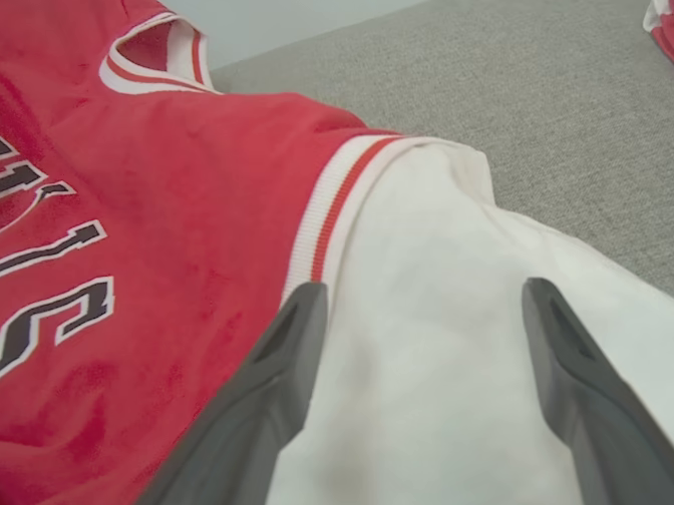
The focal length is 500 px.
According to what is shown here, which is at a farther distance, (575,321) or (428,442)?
(428,442)

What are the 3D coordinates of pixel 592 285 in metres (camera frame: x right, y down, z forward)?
(0.069, 0.009, 0.123)

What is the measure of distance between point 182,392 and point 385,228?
7.5 cm

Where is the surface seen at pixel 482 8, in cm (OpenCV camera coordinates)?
(9.0, -15.3, 30.0)

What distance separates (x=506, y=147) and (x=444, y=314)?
0.271 ft

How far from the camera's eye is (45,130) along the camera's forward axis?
0.780 ft

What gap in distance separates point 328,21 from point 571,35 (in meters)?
0.36

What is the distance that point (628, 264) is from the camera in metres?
0.13

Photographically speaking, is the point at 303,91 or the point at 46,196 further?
the point at 303,91

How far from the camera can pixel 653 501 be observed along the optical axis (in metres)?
0.05

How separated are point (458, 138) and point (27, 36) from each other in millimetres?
213

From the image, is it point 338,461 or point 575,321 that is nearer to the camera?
point 575,321

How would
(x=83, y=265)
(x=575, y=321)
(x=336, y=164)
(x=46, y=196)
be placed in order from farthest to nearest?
(x=46, y=196)
(x=83, y=265)
(x=336, y=164)
(x=575, y=321)

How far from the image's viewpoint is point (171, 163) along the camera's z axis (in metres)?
0.19

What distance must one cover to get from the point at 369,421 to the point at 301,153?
85 millimetres

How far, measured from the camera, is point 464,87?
0.733 feet

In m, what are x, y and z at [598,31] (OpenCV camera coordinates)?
(0.129, -0.112, 0.228)

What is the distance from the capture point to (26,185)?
8.81 inches

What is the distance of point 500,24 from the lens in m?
0.27

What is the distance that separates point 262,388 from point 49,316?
12.3cm

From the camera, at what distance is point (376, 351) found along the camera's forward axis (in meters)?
0.14

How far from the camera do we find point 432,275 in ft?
0.46

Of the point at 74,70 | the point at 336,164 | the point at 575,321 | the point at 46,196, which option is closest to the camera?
the point at 575,321
